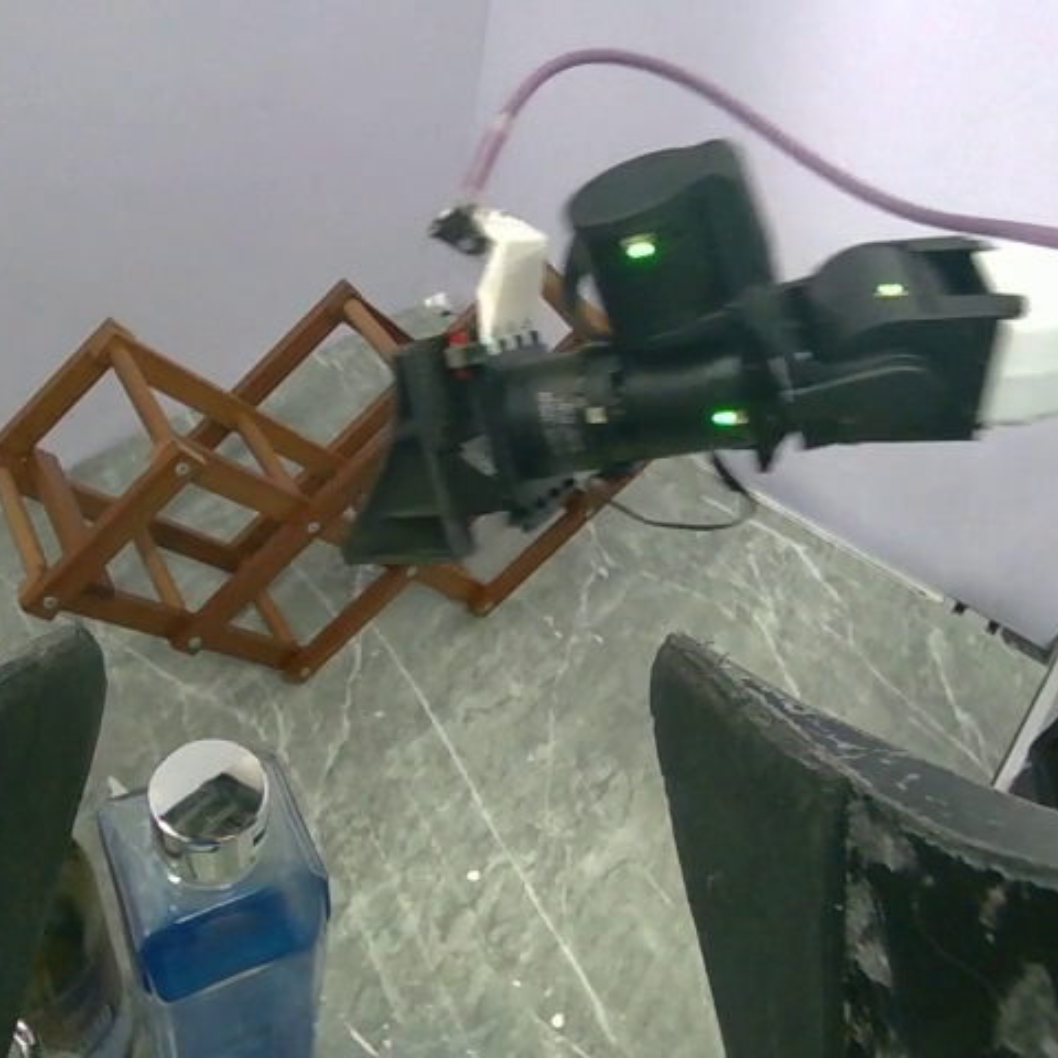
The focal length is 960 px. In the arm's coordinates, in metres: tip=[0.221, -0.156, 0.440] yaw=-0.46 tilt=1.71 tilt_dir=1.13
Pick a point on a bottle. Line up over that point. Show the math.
Bottle: at (217, 865)
Spot straight below the gripper: below the picture
Error right in the picture ≈ -0.033 m
Error up in the picture ≈ 0.033 m
Picture right, in the arm's axes = (cos(yaw), sin(yaw)) = (cos(-0.46), sin(-0.46)) = (0.896, -0.444)
Picture up, in the arm's axes = (-sin(yaw), cos(yaw)) = (0.444, 0.896)
Move = error right · picture right + error up · picture up = -0.033 · (0.896, -0.444) + 0.033 · (0.444, 0.896) = (-0.015, 0.044) m
Target = tip + move = (0.221, -0.156) + (-0.015, 0.044) = (0.206, -0.112) m
Distance to move = √((-0.015)² + 0.044²) = 0.046 m
Lined up before moving (within 0.02 m)? 0.046 ≥ 0.02, so no
